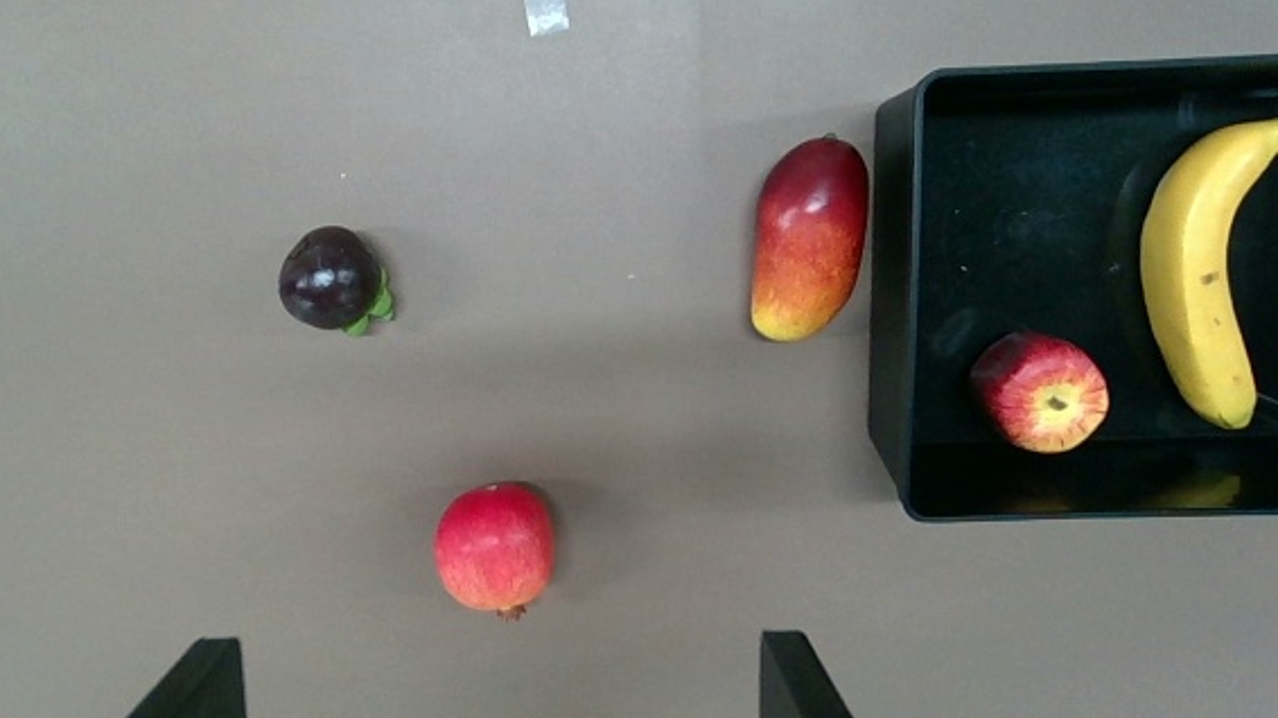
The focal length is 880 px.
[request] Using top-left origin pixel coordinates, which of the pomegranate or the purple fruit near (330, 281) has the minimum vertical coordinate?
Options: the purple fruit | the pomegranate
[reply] the purple fruit
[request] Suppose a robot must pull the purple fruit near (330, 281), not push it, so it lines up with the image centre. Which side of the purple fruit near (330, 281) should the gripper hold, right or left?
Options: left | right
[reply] right
